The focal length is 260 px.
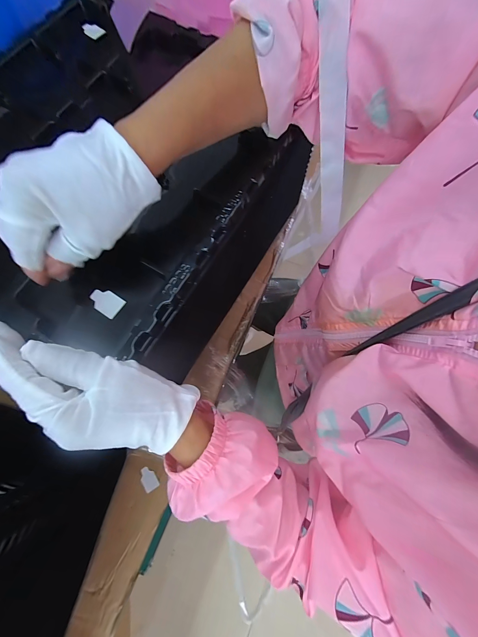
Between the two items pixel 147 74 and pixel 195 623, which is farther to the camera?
pixel 195 623

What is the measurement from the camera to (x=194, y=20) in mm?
283

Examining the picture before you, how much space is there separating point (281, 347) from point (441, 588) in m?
0.342

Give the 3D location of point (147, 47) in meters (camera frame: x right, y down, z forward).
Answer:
(-0.105, -0.313, 0.299)

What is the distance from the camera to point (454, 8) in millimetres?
144

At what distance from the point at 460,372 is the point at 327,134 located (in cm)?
20.7

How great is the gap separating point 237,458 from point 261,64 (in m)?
0.282

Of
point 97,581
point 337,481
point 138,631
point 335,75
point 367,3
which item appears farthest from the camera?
point 138,631

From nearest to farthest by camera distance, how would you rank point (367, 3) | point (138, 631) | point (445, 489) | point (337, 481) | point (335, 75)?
point (445, 489)
point (367, 3)
point (335, 75)
point (337, 481)
point (138, 631)

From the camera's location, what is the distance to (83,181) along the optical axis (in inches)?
6.00

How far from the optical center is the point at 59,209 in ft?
0.500

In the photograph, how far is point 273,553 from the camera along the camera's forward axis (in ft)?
0.698

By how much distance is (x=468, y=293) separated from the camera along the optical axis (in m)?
0.160

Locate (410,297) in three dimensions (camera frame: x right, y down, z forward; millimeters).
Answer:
(135, -17, 203)

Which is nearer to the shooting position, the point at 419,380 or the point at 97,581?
the point at 419,380

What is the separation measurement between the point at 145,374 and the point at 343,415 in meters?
0.164

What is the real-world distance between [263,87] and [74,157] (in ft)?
0.454

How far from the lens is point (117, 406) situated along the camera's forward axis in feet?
0.532

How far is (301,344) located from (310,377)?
0.187ft

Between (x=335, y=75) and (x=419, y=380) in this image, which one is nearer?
(x=419, y=380)

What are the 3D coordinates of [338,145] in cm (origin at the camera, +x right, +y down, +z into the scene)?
(8.5, -14.9, 22.4)

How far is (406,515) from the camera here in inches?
6.35

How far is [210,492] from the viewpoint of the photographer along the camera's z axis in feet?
0.622
